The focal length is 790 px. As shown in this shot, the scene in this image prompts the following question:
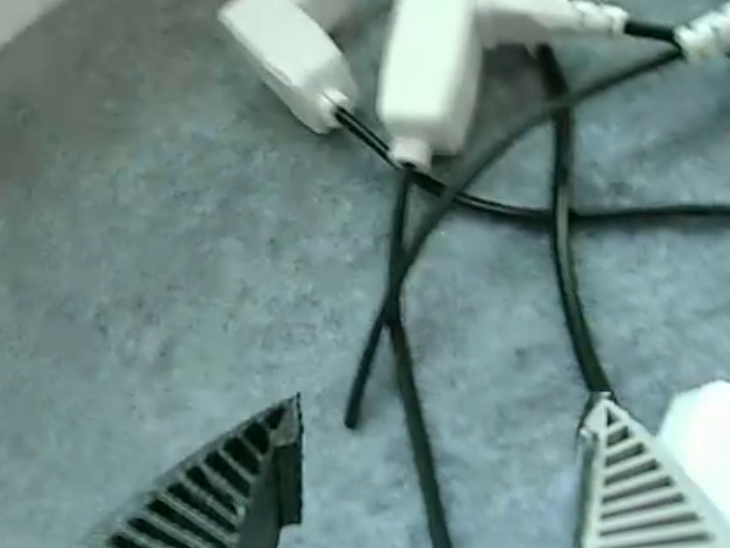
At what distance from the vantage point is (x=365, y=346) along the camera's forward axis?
22.5 cm

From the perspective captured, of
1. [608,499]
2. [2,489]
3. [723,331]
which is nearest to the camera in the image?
[608,499]

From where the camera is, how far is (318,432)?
0.227 meters

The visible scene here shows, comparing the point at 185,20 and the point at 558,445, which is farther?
the point at 185,20

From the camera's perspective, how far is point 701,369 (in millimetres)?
185

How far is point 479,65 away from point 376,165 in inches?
1.85

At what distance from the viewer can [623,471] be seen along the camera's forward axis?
4.13 inches

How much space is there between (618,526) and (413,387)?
0.121 m

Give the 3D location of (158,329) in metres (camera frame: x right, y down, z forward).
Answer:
(-0.073, 0.020, 0.278)

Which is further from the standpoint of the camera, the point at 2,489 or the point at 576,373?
the point at 2,489

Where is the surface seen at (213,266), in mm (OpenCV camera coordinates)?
(-54, -3, 279)

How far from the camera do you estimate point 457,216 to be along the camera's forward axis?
9.39 inches

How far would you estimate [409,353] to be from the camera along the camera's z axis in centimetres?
22.1

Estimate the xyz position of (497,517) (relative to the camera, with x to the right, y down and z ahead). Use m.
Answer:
(0.032, 0.059, 0.192)

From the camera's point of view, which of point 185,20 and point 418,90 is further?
point 185,20

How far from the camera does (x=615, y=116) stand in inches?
8.98

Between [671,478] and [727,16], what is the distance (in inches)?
5.61

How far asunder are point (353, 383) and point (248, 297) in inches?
2.34

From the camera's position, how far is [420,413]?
0.211 meters

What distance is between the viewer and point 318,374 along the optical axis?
0.776 feet

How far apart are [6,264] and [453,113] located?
0.217 m

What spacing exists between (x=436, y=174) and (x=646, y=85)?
0.065 meters

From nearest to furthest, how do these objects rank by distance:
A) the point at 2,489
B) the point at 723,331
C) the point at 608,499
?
the point at 608,499 → the point at 723,331 → the point at 2,489
